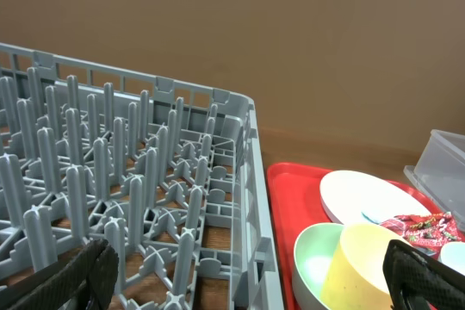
**Question:** Against the yellow cup @ (355, 289) as a reference, what is the depth of the red tray @ (294, 177) relative to the camera? Answer farther or closer.
**Answer:** farther

**Question:** Determine whether the small red crinkled snack wrapper @ (429, 231) must move left or right to become horizontally centred in the image.
**Answer:** left

**Question:** Should the gripper move to the right or to the left in order to pull away from the red tray @ (294, 177)?
**Answer:** left

**Question:** In screen terms, is the small red crinkled snack wrapper @ (429, 231) up or down from the red tray @ (294, 177)?
**Answer:** down

